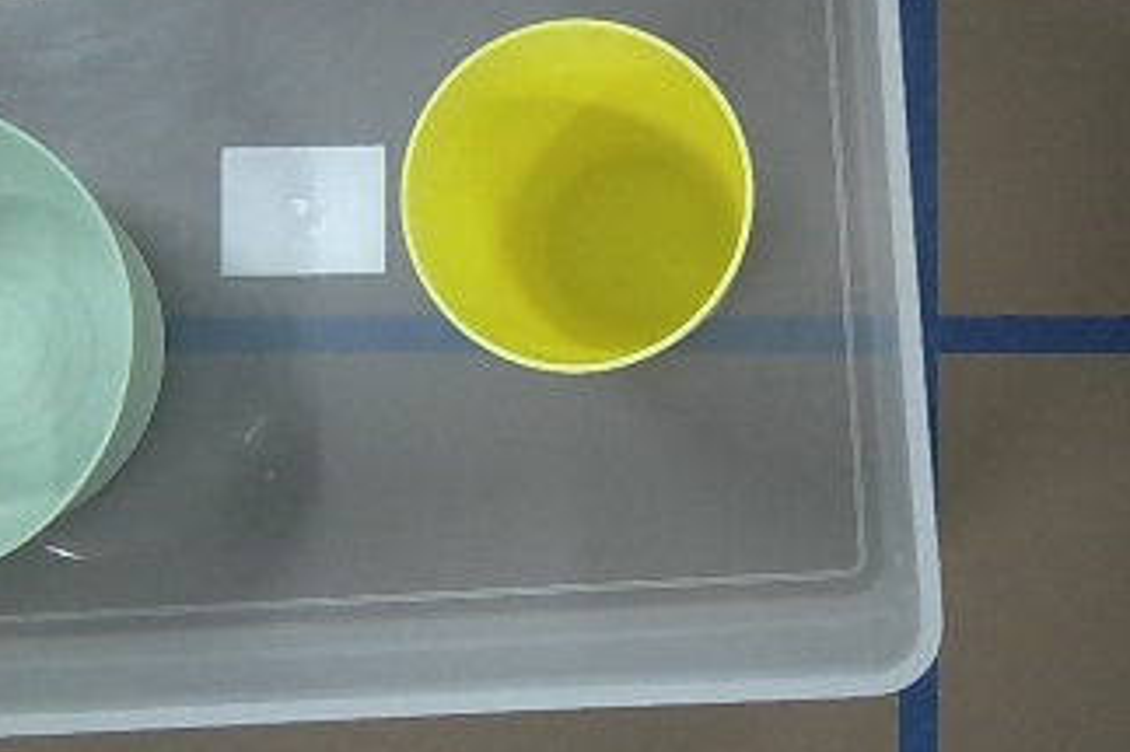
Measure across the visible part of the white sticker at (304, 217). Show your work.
Physical span ~ 3.5 cm
Edges: (304, 148), (304, 278)
Apparent span = 278 - 148 = 130 px
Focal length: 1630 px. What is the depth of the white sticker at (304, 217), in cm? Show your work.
Distance from the camera = focal length * physical span / apparent span = 1630 * 3.5 / 130 = 43.9 cm
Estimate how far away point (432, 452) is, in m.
0.43
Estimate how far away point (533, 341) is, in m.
0.39
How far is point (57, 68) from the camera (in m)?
0.44
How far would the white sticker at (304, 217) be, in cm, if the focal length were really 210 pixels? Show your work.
Distance from the camera = focal length * physical span / apparent span = 210 * 3.5 / 130 = 5.7 cm
